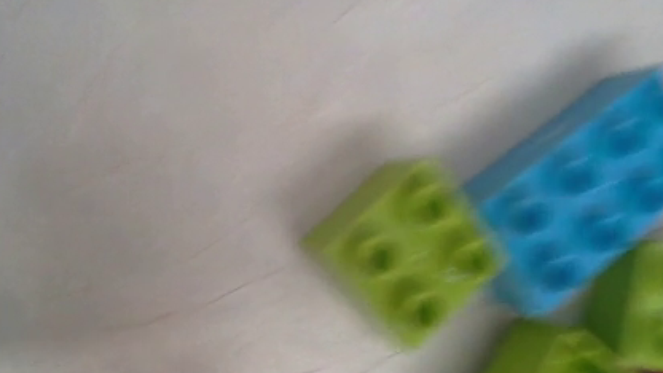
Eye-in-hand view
I'm curious how wide the lime green lego at [404, 244] is.
a. 3.2 cm
b. 2.2 cm
Answer:
a
Could you estimate how far the small blue lego at [588, 184] is from the camera?
a. 9.9 cm
b. 14.6 cm
c. 21.7 cm
d. 6.7 cm
Answer:
b
What's the depth of the lime green lego at [404, 244] in this frame?
a. 9.1 cm
b. 13.5 cm
Answer:
b
